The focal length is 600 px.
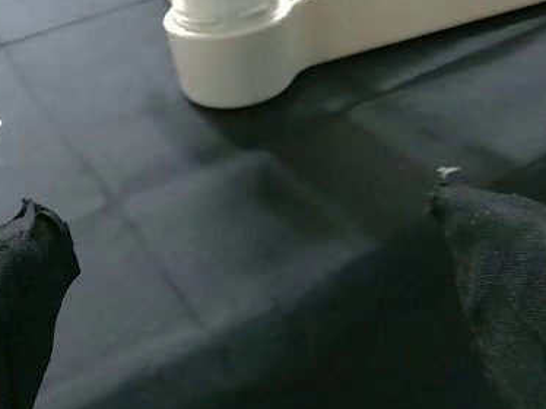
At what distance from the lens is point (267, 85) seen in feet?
0.838

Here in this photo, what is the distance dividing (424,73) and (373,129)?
1.90 inches

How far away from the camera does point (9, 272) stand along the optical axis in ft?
0.253

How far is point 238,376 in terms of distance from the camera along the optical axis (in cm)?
16.6

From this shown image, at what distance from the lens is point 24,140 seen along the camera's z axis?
25.7 cm

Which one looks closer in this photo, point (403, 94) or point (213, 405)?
point (213, 405)

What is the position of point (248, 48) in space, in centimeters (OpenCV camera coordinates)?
(-1.0, -6.4, 24.1)

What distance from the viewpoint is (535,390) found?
81 mm

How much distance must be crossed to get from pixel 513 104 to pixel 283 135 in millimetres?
89

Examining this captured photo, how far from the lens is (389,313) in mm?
183

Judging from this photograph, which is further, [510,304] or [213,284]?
[213,284]

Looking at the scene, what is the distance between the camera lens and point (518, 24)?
29.0cm

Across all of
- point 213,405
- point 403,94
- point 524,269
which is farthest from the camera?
point 403,94

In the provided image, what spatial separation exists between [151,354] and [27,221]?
3.25 inches

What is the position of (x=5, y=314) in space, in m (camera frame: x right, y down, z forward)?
(-0.034, 0.014, 0.074)

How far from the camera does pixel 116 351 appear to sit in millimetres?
164

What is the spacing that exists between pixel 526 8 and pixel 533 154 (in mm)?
126

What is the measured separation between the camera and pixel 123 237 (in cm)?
20.0

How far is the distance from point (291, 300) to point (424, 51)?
158mm

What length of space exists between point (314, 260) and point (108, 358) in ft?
0.219

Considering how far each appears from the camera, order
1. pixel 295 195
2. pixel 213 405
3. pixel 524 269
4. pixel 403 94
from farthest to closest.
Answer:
pixel 403 94 > pixel 295 195 > pixel 213 405 > pixel 524 269

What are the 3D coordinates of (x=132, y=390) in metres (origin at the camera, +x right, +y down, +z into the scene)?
(-0.037, 0.049, 0.157)
